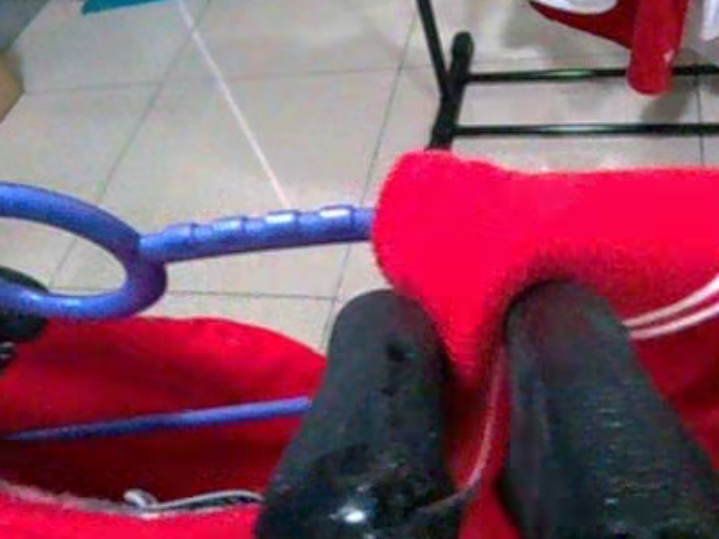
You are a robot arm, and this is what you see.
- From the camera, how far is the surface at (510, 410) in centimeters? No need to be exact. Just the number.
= 7
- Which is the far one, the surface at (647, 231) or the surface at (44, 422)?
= surface at (44, 422)
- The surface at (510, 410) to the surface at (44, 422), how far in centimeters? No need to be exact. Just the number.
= 18
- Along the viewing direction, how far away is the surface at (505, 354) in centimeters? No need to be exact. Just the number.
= 8
